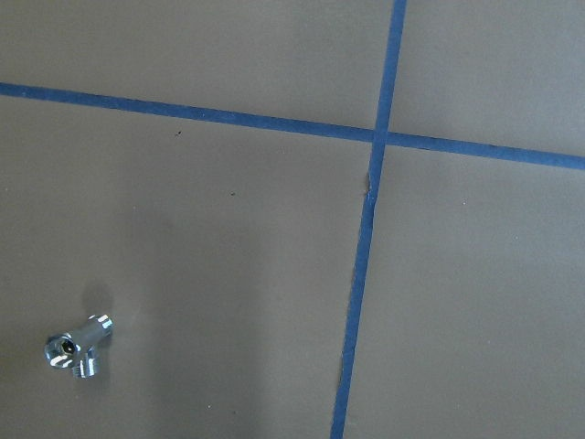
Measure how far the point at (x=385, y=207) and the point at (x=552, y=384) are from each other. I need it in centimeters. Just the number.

19.7

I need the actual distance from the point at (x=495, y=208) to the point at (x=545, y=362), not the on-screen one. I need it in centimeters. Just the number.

13.1

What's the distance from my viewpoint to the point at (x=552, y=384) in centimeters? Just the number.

33.8

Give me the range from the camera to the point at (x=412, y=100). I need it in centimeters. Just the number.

33.1

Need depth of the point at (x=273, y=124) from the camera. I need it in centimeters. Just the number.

33.5

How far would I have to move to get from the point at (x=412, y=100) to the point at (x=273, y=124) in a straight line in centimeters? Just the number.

11.1

